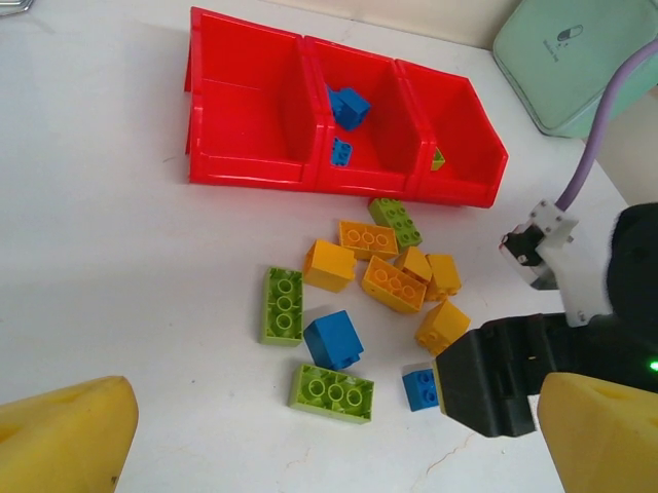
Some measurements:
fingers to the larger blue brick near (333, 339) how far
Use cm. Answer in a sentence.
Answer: The Euclidean distance from the gripper fingertips to the larger blue brick near (333, 339) is 23.7 cm.
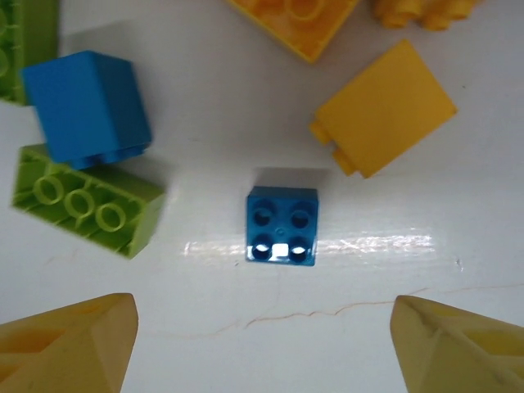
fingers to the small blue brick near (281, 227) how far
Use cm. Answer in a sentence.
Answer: The Euclidean distance from the gripper fingertips to the small blue brick near (281, 227) is 5.2 cm.
